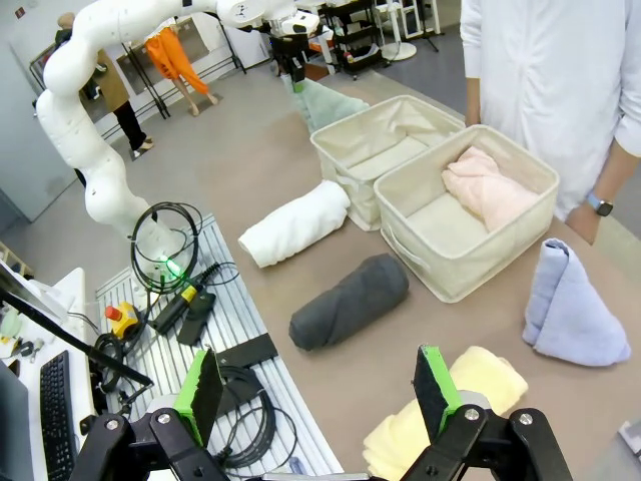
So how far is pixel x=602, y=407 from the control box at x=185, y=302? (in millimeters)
Roughly 963 mm.
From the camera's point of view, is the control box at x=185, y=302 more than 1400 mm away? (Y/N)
N
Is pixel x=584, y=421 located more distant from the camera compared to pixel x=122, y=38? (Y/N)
N
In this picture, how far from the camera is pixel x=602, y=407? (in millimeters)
Its depth is about 399 mm.
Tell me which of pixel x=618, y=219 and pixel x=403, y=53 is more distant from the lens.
Pixel x=403, y=53 is further.
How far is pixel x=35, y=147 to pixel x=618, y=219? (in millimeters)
About 5303 mm apart.
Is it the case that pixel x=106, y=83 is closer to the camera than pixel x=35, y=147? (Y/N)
Y
